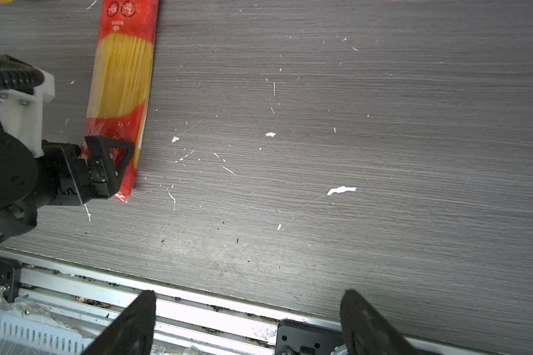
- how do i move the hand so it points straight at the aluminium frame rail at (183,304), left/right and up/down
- 0.102 metres to the left, 0.225 metres down
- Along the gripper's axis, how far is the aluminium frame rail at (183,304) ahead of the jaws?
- 0.154 metres
